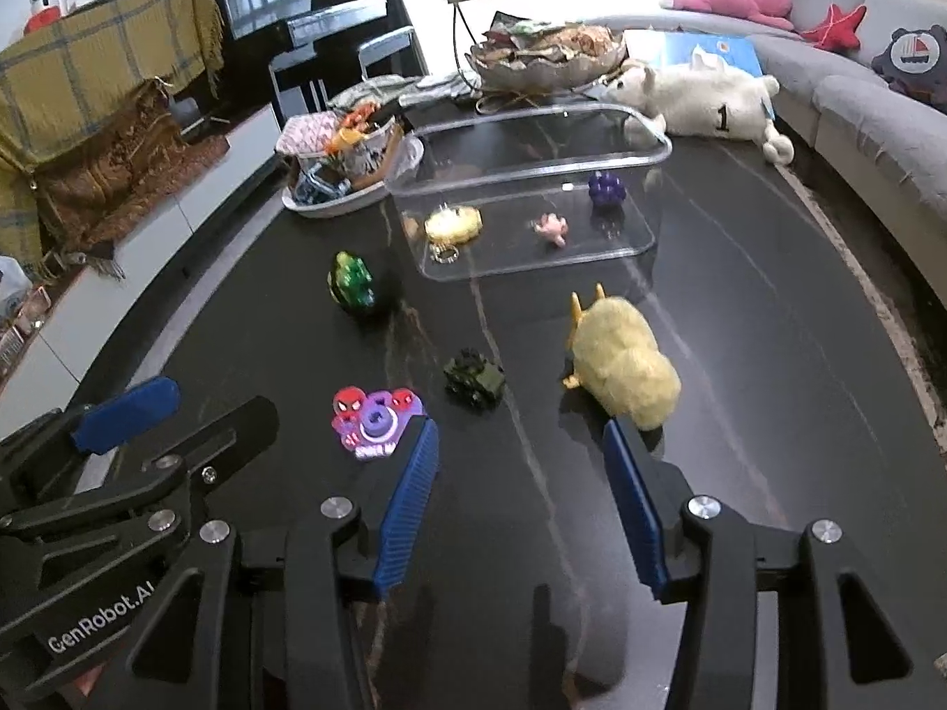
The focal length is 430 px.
Edge to edge, how wide is the green toy car at (472, 376)? Reply in plain English. -> Around 4.1 cm across.
Work out which of the yellow plush duck at (620, 363) and the green toy car at (472, 376) is closer to the camera. Reply in plain English. -> The yellow plush duck, I think.
Estimate how far from the lens the white plush sheep is. Reply in plain English. -> About 51.1 cm from the camera.
